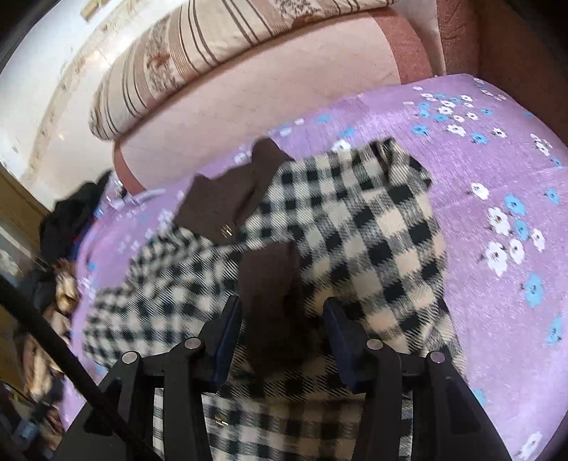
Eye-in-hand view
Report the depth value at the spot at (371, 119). roughly 26.9 centimetres
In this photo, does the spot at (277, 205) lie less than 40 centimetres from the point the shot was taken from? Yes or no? yes
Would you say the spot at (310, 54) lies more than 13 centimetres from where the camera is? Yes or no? yes
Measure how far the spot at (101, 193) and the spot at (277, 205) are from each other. roughly 77.7 centimetres
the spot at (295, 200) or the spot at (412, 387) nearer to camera the spot at (412, 387)
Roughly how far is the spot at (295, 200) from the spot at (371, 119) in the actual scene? roughly 18.0 centimetres
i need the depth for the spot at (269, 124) roughly 38.7 centimetres
